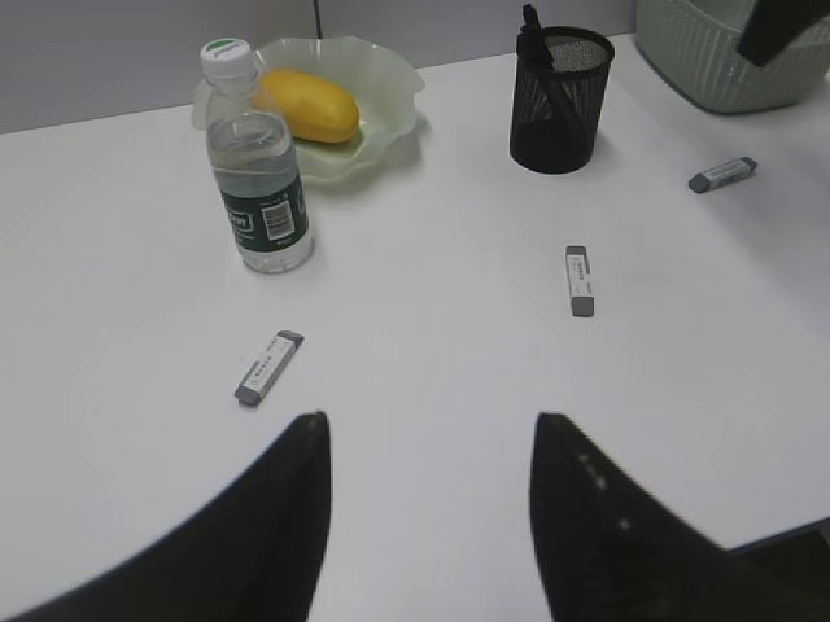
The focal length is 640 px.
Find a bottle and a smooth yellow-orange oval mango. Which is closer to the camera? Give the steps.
Bottle: pixel (252, 154), depth ~ 43.0 cm
Smooth yellow-orange oval mango: pixel (318, 109), depth ~ 58.6 cm
Comparison: 43.0 < 58.6
Closer: bottle
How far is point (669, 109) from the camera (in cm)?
65.6
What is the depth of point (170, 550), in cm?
7.5
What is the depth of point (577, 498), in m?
0.090
